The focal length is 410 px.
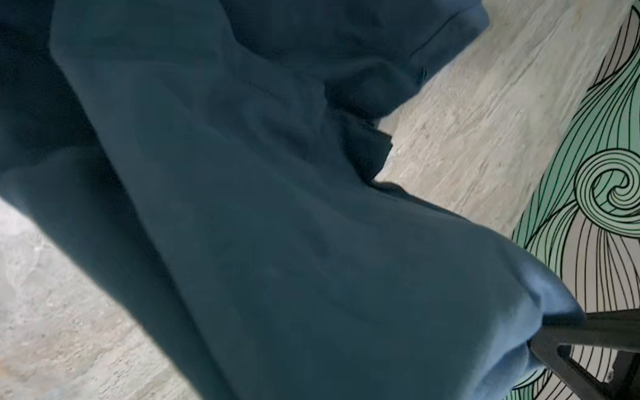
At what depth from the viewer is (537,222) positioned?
701 mm

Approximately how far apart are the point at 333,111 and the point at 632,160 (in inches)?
22.18

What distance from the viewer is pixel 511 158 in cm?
51.8

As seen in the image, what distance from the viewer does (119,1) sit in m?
0.173

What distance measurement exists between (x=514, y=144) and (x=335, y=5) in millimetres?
351

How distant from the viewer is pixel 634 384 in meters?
0.221

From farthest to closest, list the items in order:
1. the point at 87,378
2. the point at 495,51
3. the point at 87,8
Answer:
the point at 495,51 > the point at 87,378 > the point at 87,8

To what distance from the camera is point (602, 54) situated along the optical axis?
0.526m

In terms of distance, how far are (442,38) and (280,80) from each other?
134mm

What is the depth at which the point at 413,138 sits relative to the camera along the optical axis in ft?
1.178

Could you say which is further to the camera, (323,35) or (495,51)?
(495,51)

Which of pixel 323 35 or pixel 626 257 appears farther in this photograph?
pixel 626 257

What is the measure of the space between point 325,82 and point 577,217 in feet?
1.928

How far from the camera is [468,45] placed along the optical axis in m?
0.311

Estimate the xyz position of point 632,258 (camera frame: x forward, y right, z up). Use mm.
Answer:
(599, 490, -86)

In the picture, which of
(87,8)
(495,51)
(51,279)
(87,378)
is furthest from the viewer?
(495,51)

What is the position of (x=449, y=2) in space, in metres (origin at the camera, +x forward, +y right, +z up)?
(0.282, 0.093, 0.133)

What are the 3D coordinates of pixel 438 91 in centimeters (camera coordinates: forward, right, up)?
(34.8, 10.4, 8.9)

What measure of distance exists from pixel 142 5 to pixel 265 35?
6.9cm

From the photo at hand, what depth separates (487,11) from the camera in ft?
1.096

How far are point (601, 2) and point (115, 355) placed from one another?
586 millimetres

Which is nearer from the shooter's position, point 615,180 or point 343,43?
point 343,43

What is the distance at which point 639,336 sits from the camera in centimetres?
21.3
